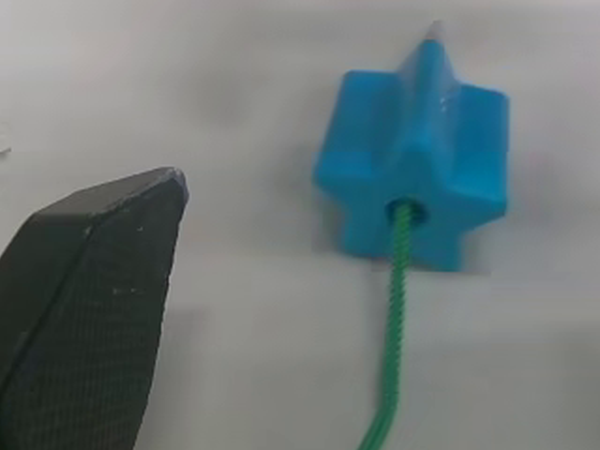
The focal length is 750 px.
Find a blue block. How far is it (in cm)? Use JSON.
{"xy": [415, 135], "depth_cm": 11.8}
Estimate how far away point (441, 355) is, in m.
0.12
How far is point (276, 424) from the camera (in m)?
0.11
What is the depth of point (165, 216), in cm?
9.5
